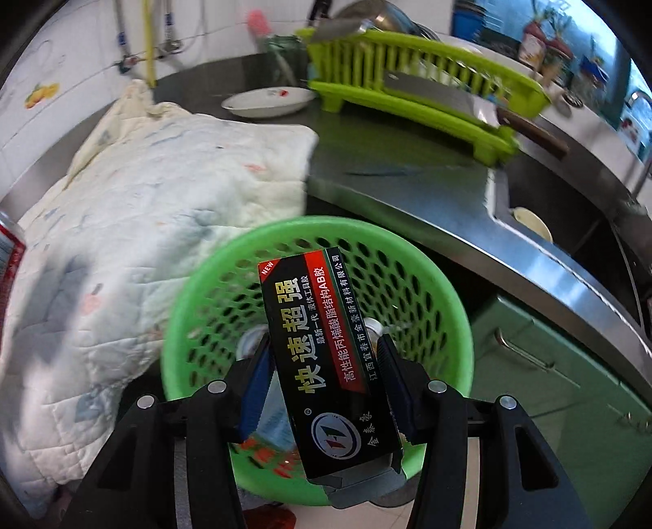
Okay, the black box at (322, 358) versus the green basket at (444, 293): which one's closer to the camera? The black box.
What's the camera's distance to the spot at (318, 351)? 10.1 cm.
Distance from camera to the spot at (188, 99): does it exceed 40 cm? Yes.
The spot at (139, 320) is less than 50 cm from camera, true? Yes.
What depth would a depth sensor at the camera report for the spot at (432, 132)? 37.2 cm.
Checking: how far is the spot at (237, 174) from my camera right now? 25.5 cm.
Depth of the spot at (377, 111) from the viewer? 41.7 cm.
